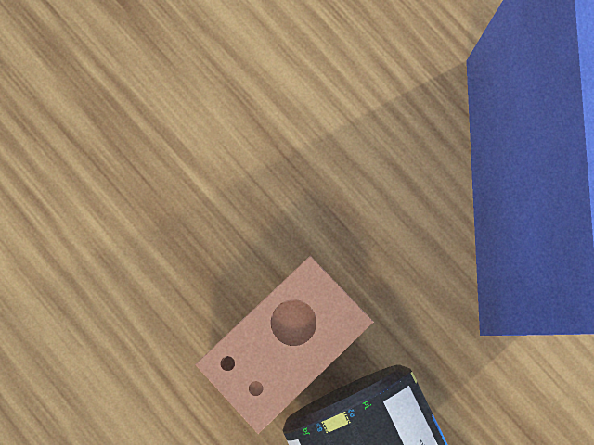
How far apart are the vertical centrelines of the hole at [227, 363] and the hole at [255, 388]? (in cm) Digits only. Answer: 1.9
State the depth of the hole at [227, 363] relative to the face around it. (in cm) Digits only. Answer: 1.1
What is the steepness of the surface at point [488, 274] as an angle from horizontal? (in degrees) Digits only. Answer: 90
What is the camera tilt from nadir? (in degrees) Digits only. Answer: 9
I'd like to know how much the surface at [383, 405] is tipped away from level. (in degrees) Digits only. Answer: 23
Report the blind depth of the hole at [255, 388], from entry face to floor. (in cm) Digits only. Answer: 0.4
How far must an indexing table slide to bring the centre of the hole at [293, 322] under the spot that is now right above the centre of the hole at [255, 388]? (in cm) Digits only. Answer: 3.7
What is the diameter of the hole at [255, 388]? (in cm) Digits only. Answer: 0.7
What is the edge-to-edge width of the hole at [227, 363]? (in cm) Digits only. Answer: 0.7
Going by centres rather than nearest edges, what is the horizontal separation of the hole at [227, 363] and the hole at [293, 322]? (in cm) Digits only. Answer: 3.8
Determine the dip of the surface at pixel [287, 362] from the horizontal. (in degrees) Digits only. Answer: 0
